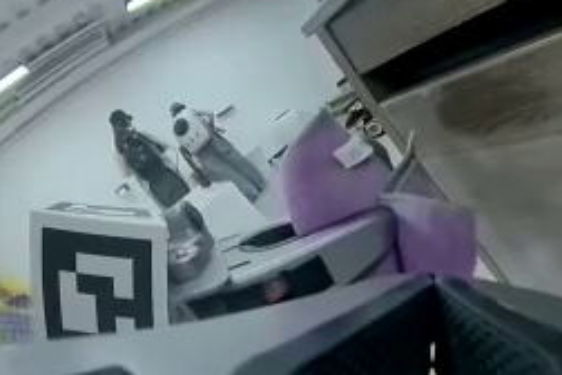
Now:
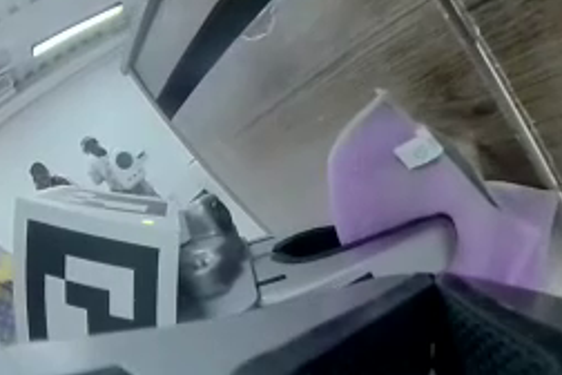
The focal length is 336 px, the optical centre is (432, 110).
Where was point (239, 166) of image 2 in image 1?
[491, 176]
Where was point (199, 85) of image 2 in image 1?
[481, 67]
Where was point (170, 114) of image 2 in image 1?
[382, 97]
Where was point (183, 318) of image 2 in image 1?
on the gripper
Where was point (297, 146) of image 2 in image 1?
out of view
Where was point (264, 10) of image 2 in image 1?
out of view
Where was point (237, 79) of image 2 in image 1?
out of view
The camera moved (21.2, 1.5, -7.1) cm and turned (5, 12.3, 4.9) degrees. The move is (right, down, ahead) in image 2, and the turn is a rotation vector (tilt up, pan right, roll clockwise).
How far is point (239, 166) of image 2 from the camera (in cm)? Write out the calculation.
Match in image 1: (491, 176)
Lens distortion: too large to triangulate
Estimated depth ~ 34.6 cm
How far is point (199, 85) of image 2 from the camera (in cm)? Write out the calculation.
Match in image 1: (481, 67)
Lens distortion: too large to triangulate
Estimated depth ~ 29.4 cm
